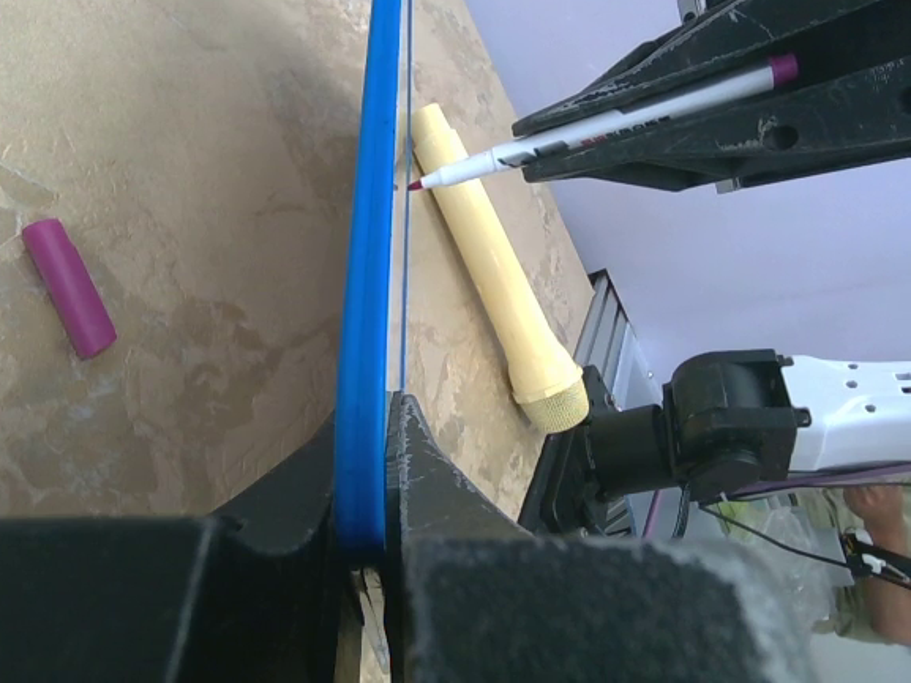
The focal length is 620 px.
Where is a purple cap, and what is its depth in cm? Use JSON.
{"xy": [87, 324], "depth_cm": 18.0}
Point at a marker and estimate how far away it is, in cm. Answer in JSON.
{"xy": [772, 74], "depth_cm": 18.8}
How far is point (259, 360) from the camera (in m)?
0.243
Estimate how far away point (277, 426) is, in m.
0.240
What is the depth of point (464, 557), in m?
0.033
